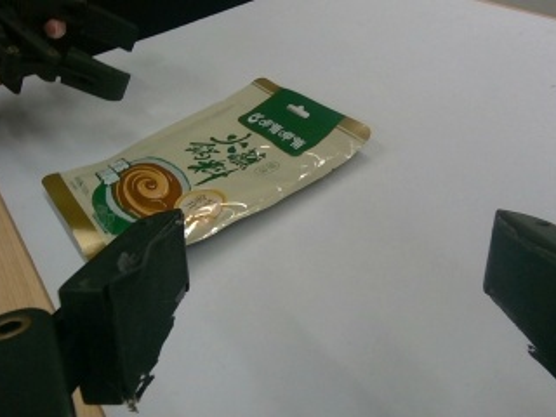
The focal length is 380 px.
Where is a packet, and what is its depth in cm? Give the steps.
Position in the image: (235, 157)
Edge pixels: (74, 231), (334, 111)
Apparent size = sqrt((334 - 74)**2 + (231 - 111)**2) = 286 px
Real size ~ 18.3 cm
Depth = focal length * real size / apparent size = 380 * 18.3 / 286 = 24.3 cm
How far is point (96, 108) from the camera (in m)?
0.318
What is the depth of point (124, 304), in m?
0.066
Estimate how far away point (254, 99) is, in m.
0.306
